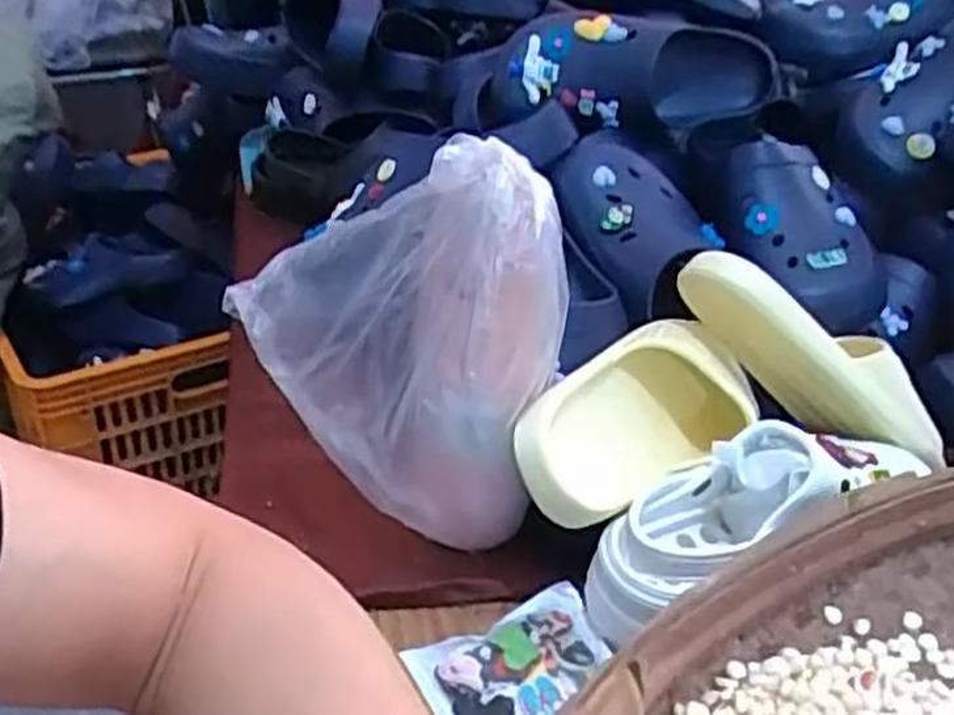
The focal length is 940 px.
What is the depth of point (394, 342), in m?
0.525
